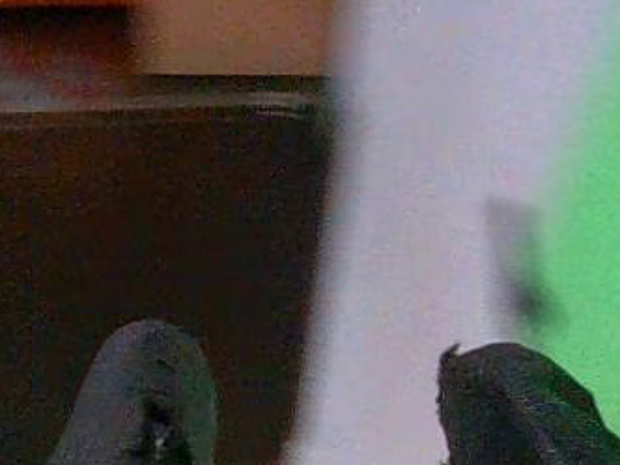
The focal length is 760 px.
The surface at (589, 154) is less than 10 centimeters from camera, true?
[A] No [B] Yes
A
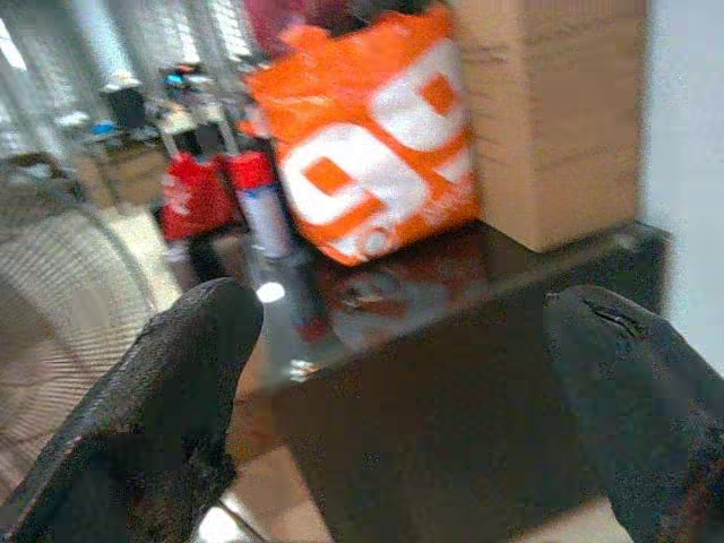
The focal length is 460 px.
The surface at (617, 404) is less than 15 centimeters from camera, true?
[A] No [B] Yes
B
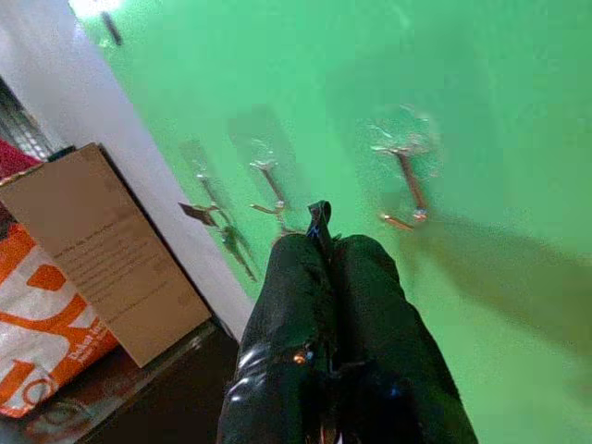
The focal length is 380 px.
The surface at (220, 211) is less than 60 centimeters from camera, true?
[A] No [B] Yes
B
